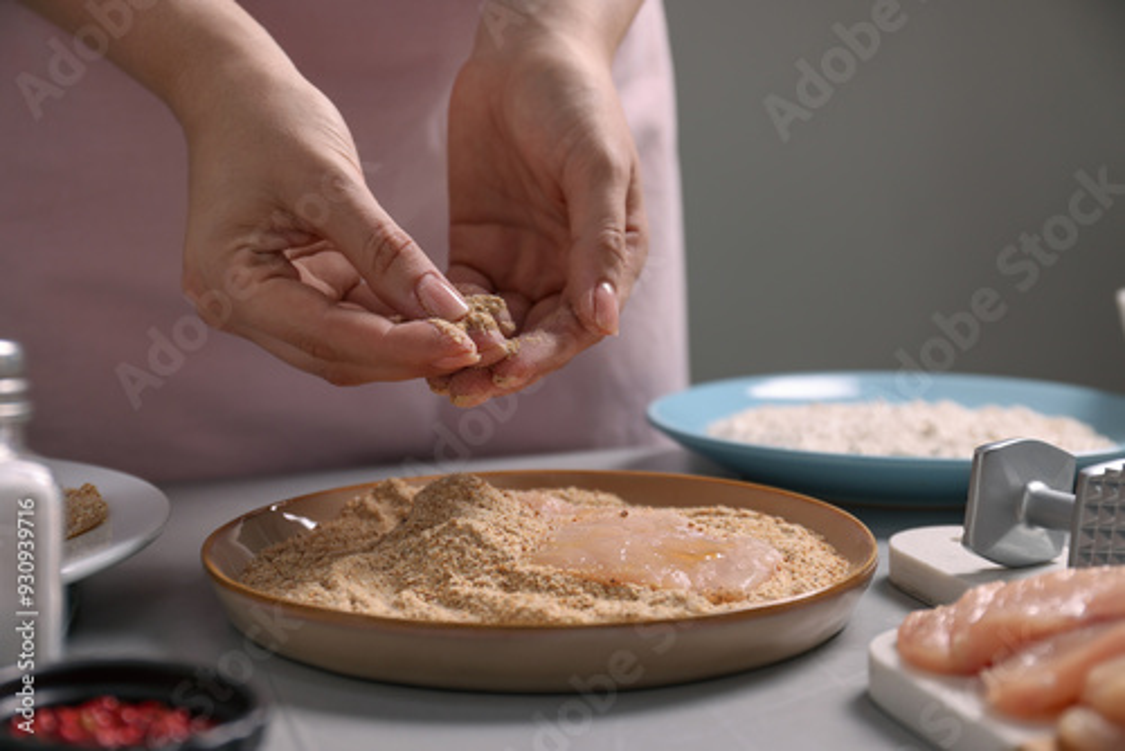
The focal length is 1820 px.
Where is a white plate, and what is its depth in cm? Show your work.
Pixel: (120, 522)
Opposite edges: (86, 576), (122, 473)
Size in the image = sqrt((122 - 86)^2 + (576 - 473)^2) = 109 px
Real size: about 4.5 cm
Distance = focal length * real size / size in the image = 1820 * 4.5 / 109 = 75.1 cm
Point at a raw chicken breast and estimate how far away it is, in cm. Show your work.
Pixel: (653, 549)
Opposite edges: (532, 504), (775, 569)
Size in the image = sqrt((775 - 532)^2 + (569 - 504)^2) = 252 px
Real size: about 10.1 cm
Distance = focal length * real size / size in the image = 1820 * 10.1 / 252 = 72.9 cm
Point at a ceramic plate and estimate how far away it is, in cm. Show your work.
Pixel: (545, 646)
Opposite edges: (230, 614), (865, 587)
Size in the image = sqrt((865 - 230)^2 + (614 - 587)^2) = 636 px
Real size: about 23.3 cm
Distance = focal length * real size / size in the image = 1820 * 23.3 / 636 = 66.7 cm
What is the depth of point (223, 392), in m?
1.067
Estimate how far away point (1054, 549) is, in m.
0.762
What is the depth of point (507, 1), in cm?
101.9
